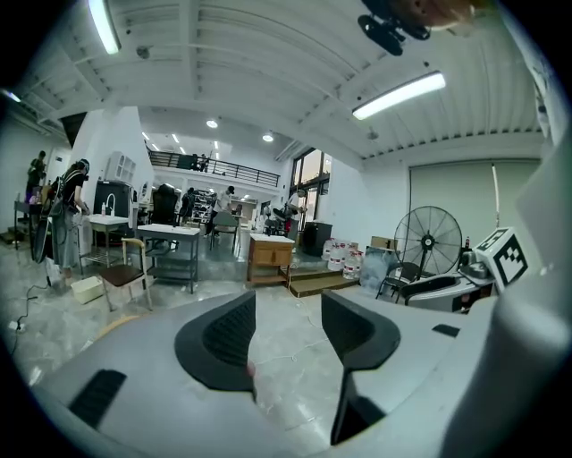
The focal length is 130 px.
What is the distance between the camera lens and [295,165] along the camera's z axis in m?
6.84

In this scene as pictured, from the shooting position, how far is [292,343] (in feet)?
3.19

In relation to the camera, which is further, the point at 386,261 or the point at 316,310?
the point at 386,261

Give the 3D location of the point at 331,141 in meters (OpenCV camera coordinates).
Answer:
(0.874, -1.809, 2.514)

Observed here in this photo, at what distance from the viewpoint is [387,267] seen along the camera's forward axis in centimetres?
195.3

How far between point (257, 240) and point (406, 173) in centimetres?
320.6

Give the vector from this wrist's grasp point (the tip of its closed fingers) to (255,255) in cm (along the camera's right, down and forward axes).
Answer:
(-48.0, 33.6, 166.2)

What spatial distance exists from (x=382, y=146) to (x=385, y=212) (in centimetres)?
144.7

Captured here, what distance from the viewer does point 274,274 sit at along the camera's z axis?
2.29 meters

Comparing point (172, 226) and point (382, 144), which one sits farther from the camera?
point (382, 144)

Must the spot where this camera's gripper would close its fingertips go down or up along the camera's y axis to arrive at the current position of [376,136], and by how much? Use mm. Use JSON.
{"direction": "up", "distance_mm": 1457}

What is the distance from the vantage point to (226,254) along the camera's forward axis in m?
2.34

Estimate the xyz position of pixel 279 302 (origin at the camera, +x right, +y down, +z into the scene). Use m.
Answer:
(-0.138, 0.986, 1.600)

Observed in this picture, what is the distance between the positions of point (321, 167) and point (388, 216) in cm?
339.7

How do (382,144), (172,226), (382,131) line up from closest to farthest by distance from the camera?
(172,226)
(382,131)
(382,144)

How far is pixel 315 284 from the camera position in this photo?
2.10 metres

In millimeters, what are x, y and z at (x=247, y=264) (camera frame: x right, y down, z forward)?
(-699, 614, 2094)

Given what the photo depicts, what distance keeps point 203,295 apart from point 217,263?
560mm

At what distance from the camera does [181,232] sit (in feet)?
4.33

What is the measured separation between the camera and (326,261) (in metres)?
2.85

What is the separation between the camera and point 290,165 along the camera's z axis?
268.08 inches

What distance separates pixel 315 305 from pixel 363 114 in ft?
8.66

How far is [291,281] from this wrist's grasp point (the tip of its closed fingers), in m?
2.17

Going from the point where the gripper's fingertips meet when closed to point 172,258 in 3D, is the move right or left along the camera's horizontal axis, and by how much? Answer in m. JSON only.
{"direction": "left", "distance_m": 1.458}

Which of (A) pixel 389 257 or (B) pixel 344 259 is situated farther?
(B) pixel 344 259

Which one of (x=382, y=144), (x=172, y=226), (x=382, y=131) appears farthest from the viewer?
(x=382, y=144)

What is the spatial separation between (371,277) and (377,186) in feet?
6.83
